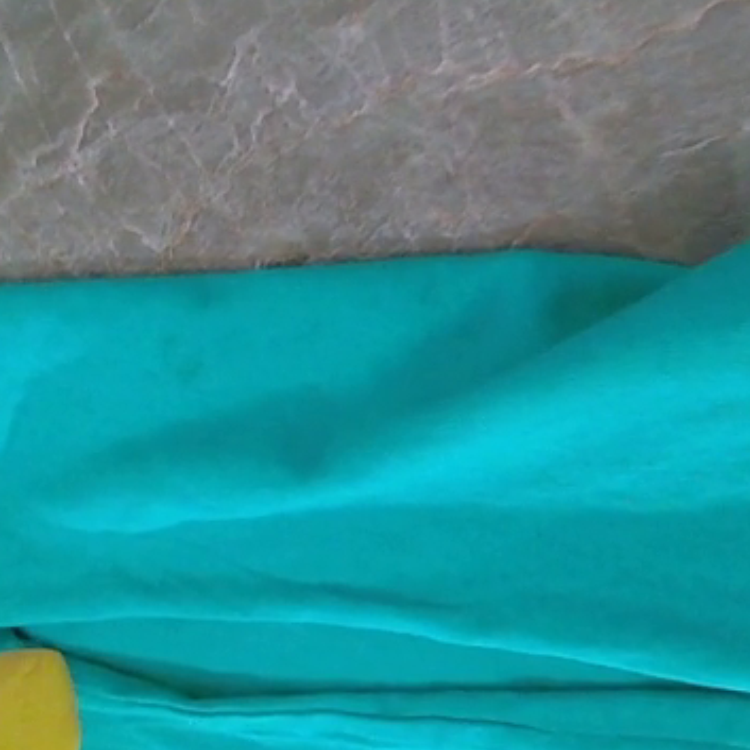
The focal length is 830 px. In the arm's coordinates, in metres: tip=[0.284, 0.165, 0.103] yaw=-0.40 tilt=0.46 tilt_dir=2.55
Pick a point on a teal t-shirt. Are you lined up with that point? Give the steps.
Teal t-shirt: pixel (489, 574)
Going straight down, the gripper lands at: (660, 441)
Offset right in the image ≈ -0.039 m
Offset up in the image ≈ -0.046 m
Image right, in the arm's axes = (cos(yaw), sin(yaw)) = (cos(-0.40), sin(-0.40)) = (0.921, -0.389)
Image up, in the arm's axes = (-sin(yaw), cos(yaw)) = (0.389, 0.921)
Move = offset right × image right + offset up × image up = -0.039 × (0.921, -0.389) + (-0.046) × (0.389, 0.921) = (-0.054, -0.027) m
Goal = tip + move = (0.284, 0.165) + (-0.054, -0.027) = (0.230, 0.138) m
Length of the move = √((-0.054)² + (-0.027)²) = 0.060 m
Lined up (within 0.02 m)? 0.060 ≥ 0.02, so no
